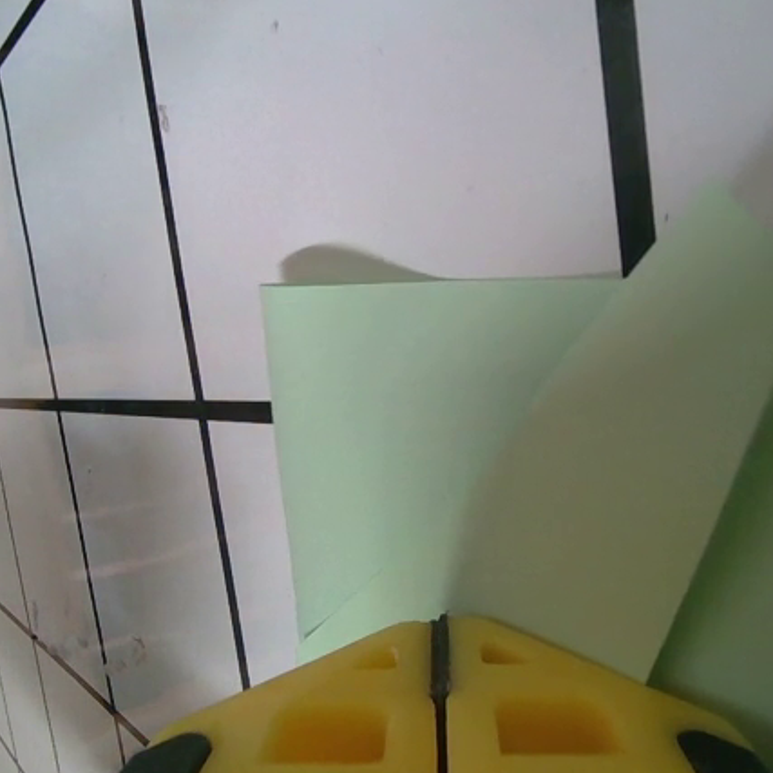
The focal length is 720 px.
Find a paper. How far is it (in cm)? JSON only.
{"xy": [578, 536], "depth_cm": 7.7}
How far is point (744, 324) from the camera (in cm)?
6.1
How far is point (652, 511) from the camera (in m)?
0.070
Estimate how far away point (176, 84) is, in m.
0.128
